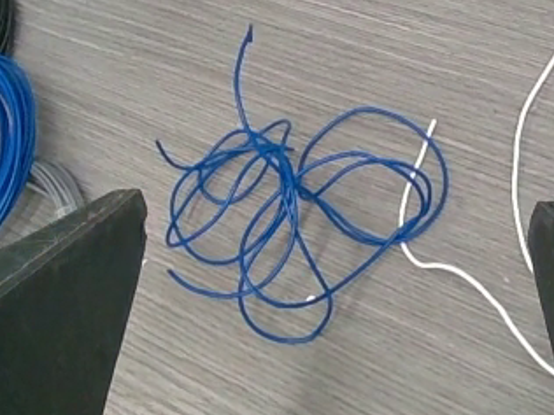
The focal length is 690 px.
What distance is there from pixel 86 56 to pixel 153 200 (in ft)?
0.334

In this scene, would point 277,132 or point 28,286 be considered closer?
point 28,286

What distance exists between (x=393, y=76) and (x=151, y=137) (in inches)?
4.87

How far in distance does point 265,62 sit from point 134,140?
7.7cm

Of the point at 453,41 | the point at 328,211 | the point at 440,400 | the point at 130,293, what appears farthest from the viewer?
the point at 453,41

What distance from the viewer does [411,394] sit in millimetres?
270

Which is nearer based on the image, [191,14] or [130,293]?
[130,293]

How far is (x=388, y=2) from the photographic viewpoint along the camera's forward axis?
1.124 feet

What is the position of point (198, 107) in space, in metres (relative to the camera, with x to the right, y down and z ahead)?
(-0.039, -0.051, 0.347)

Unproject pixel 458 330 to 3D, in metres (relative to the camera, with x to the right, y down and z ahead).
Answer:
(0.073, 0.049, 0.274)

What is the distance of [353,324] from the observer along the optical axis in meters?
0.286

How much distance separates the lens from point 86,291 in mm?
124

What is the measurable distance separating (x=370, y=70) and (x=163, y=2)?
12.9cm

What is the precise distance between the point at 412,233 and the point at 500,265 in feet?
0.127

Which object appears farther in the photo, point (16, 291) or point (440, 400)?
point (440, 400)

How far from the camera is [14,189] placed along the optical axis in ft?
1.085

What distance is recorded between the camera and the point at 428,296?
0.282m

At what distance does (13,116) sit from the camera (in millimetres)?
339

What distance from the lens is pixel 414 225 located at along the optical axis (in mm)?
288

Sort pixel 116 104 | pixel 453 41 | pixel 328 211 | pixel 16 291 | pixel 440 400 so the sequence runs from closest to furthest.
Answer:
pixel 16 291, pixel 440 400, pixel 328 211, pixel 453 41, pixel 116 104

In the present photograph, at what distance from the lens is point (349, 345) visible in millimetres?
283

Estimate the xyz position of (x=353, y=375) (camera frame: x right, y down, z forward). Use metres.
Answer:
(0.031, 0.066, 0.279)

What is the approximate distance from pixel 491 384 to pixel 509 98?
0.417ft
